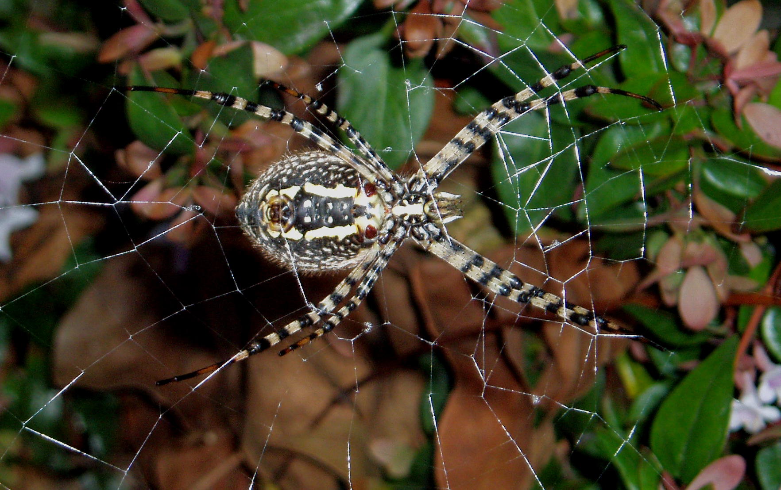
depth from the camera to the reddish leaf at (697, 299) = 53 millimetres.
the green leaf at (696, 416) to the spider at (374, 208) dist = 40 millimetres.
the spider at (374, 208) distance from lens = 54 millimetres.
